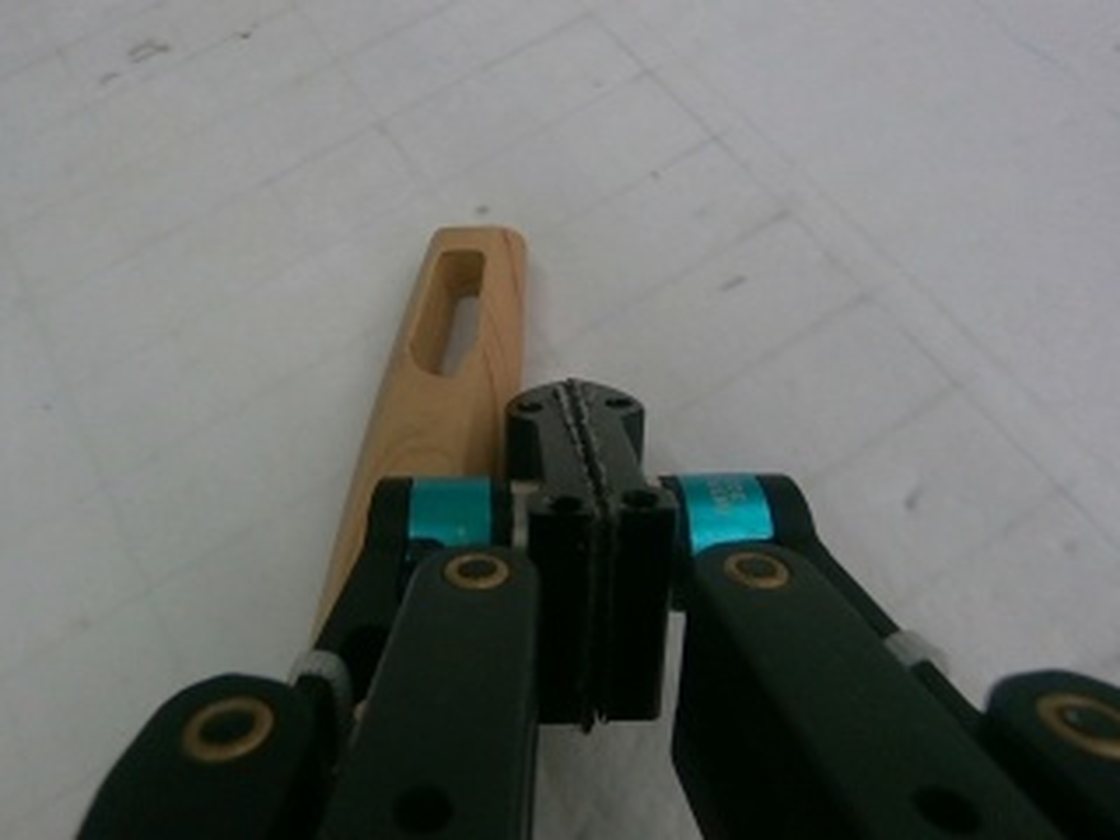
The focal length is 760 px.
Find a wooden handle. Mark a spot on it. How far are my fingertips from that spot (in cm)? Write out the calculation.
Where the fingertips would meet: pixel (549, 463), depth ≈ 11.2 cm
Wooden handle: pixel (435, 428), depth ≈ 9.3 cm
Forward = object depth - fingertip depth = 9.3 - 11.2 = -1.9 cm
Right of the fingertips ≈ -1.5 cm
Down from the fingertips ≈ -0.5 cm
Straight-line distance = √(forward² + right² + down²) = √((-1.9)² + (-1.5)² + (-0.5)²) = 2.5 cm
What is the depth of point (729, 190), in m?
0.130
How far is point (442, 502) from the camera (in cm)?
7.8
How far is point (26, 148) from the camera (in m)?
0.149
